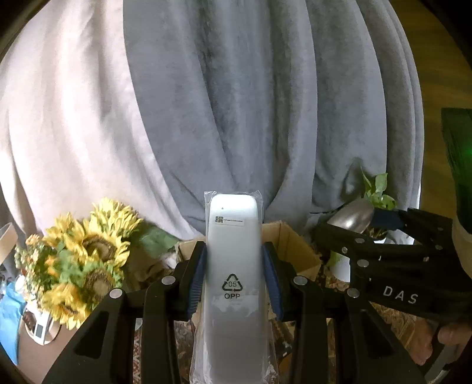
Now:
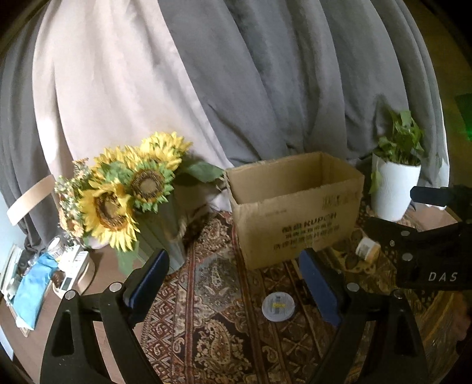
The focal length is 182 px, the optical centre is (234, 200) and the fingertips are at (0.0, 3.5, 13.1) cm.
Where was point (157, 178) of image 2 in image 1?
[107, 280]
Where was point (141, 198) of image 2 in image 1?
[96, 302]
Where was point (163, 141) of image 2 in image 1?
[111, 223]
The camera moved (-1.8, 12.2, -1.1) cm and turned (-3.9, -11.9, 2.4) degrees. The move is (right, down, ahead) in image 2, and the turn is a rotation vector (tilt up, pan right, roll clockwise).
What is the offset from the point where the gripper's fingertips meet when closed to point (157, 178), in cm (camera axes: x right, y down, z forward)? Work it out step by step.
In image 1: (107, 280)
Lens distortion: too large to triangulate
Depth ≈ 21.7 cm
Right of the camera ≈ -9.9 cm
Down from the camera ≈ -2.8 cm
From the fingertips = (right, down, depth) - fingertips = (-9.9, -2.8, 21.7) - (0.0, 3.5, 13.1) = (-9.9, -6.3, 8.6) cm
Between the fingers? no
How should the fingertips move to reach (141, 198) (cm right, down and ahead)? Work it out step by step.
In image 1: (96, 302)
Lens distortion: too large to triangulate
Depth ≈ 20.0 cm
Right of the camera ≈ -11.3 cm
Down from the camera ≈ -0.2 cm
From the fingertips = (right, down, depth) - fingertips = (-11.3, -0.2, 20.0) - (0.0, 3.5, 13.1) = (-11.3, -3.7, 6.9) cm
Between the fingers? no
